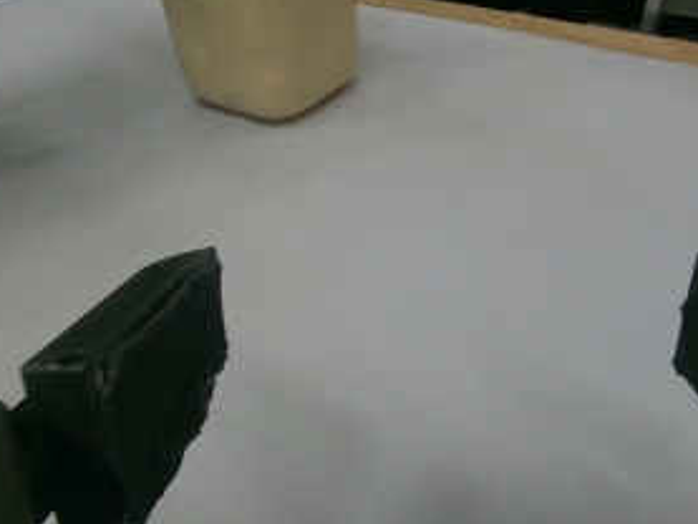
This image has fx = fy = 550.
[request] what depth is point 595,159 at
I need it in inches. Round it. Tell me briefly.
[reply] The z-distance from the camera to point 595,159 is 10 inches.
[request] Which is further into the scene, point 23,280 or point 452,162? Tell me briefly.
[reply] When point 23,280 and point 452,162 are compared by camera distance, the farther is point 452,162.
[request] Could you check if point 684,424 is closer to the camera than 10 inches?
[reply] Yep
